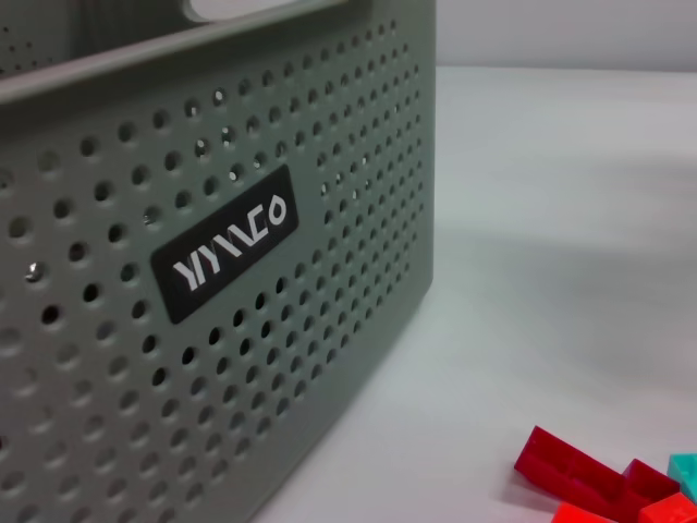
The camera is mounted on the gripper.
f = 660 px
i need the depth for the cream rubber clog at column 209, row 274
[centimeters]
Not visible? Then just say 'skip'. skip
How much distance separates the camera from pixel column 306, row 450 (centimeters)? 24.2 cm, roughly.
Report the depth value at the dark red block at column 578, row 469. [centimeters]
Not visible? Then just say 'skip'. 22.0 cm from the camera.
